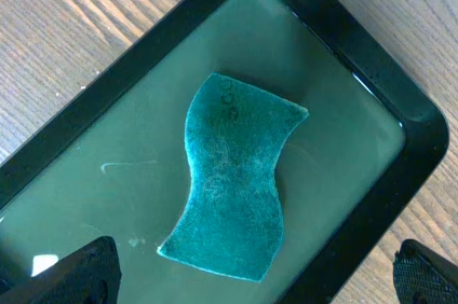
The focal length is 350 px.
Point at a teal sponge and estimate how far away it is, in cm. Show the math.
Location: (234, 178)
Edges: (214, 273), (254, 86)
Size in pixels = √((254 − 214)² + (273 − 86)²) = 191 px
Real size ≈ 11.3 cm
Depth = focal length × real size ÷ size in pixels = 350 × 11.3 ÷ 191 = 20.7 cm
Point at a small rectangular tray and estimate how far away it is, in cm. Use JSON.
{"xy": [417, 126], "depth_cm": 25.4}
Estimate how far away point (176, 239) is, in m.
0.203
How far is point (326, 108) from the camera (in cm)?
25.6
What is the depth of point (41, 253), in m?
0.210
